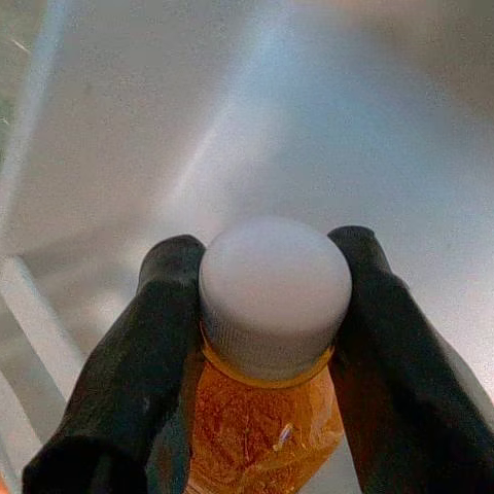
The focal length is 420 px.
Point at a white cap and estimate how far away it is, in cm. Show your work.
Position in the image: (275, 282)
Opposite edges: (275, 217), (275, 380)
Size in pixels = 380 - 217 = 163 px
True size ≈ 3.0 cm
Distance = focal length * true size / size in pixels = 420 * 3.0 / 163 = 7.7 cm
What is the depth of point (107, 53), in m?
0.13
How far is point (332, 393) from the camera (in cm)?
8.7
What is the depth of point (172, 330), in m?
0.06
